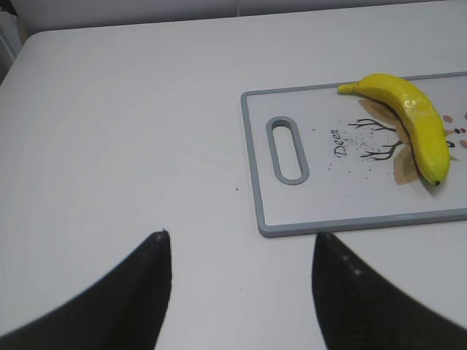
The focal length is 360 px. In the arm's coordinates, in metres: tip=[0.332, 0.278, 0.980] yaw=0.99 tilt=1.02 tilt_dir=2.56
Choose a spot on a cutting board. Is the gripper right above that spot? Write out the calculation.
Cutting board: at (322, 211)
Spot straight below the gripper: below the picture
Gap right in the picture ~ 0.090 m
Gap up in the picture ~ 0.150 m
Picture right, in the arm's axes = (cos(yaw), sin(yaw)) = (cos(0.99), sin(0.99)) = (0.549, 0.836)
Picture up, in the arm's axes = (-sin(yaw), cos(yaw)) = (-0.836, 0.549)
Move = gap right * picture right + gap up * picture up = 0.090 * (0.549, 0.836) + 0.150 * (-0.836, 0.549) = (-0.076, 0.158) m
New position = tip + move = (0.332, 0.278) + (-0.076, 0.158) = (0.256, 0.436) m
Length of the move = sqrt((-0.076)**2 + 0.158**2) = 0.175 m
Lined up (within 0.02 m)? 0.175 >= 0.02, so no
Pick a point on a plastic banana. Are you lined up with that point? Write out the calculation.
Plastic banana: at (412, 120)
Spot straight below the gripper: below the picture
Gap right in the picture ~ 0.206 m
Gap up in the picture ~ 0.257 m
Picture right, in the arm's axes = (cos(yaw), sin(yaw)) = (cos(0.99), sin(0.99)) = (0.549, 0.836)
Picture up, in the arm's axes = (-sin(yaw), cos(yaw)) = (-0.836, 0.549)
Move = gap right * picture right + gap up * picture up = 0.206 * (0.549, 0.836) + 0.257 * (-0.836, 0.549) = (-0.102, 0.313) m
New position = tip + move = (0.332, 0.278) + (-0.102, 0.313) = (0.230, 0.591) m
Length of the move = sqrt((-0.102)**2 + 0.313**2) = 0.329 m
Lined up (within 0.02 m)? 0.329 >= 0.02, so no
